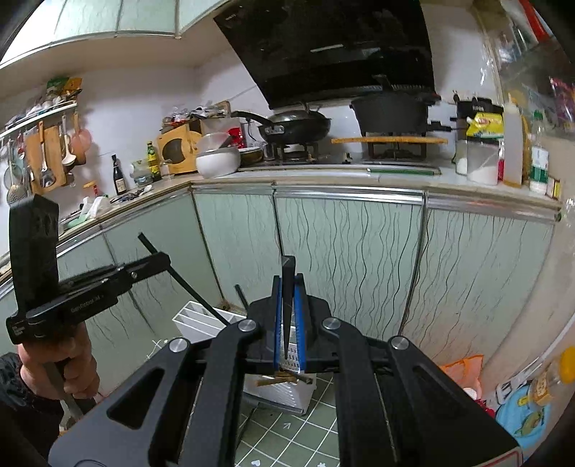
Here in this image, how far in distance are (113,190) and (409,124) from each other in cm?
149.4

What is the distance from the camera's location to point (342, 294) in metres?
0.703

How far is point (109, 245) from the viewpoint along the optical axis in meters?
0.622

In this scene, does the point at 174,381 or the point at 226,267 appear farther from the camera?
the point at 226,267

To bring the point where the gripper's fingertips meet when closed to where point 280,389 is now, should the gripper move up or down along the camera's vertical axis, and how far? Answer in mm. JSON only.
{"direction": "down", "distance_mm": 196}

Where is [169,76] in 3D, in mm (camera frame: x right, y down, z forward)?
(-834, -1105, 1148)

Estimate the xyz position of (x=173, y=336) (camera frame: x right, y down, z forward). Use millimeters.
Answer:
(-545, 524, 890)

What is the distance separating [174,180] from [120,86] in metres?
0.812

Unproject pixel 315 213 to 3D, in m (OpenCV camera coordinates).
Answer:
(0.088, -0.048, 0.636)

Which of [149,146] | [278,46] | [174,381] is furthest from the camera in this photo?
[149,146]

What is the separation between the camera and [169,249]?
2.818 ft

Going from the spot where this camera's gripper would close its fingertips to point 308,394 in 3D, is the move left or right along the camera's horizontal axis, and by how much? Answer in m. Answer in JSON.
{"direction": "right", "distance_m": 0.039}

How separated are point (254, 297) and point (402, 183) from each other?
31.30 inches

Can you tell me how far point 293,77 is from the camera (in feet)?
2.964

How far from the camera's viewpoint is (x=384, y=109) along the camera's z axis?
0.592m

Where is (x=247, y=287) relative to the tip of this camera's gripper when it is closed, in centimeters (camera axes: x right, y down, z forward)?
(-17.6, 22.9, 85.8)

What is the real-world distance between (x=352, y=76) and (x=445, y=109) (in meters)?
0.457

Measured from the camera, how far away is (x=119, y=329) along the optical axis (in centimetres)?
64.3

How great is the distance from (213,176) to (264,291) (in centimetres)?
52.4

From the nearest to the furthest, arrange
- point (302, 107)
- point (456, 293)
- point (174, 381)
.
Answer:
point (174, 381) < point (456, 293) < point (302, 107)

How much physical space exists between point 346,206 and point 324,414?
499mm

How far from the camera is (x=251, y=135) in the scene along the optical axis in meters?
1.307

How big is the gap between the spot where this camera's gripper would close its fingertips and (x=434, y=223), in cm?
47.8

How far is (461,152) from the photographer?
17.65 inches

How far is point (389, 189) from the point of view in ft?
1.608

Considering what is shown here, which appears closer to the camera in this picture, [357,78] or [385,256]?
[385,256]

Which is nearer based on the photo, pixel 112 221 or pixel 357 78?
pixel 112 221
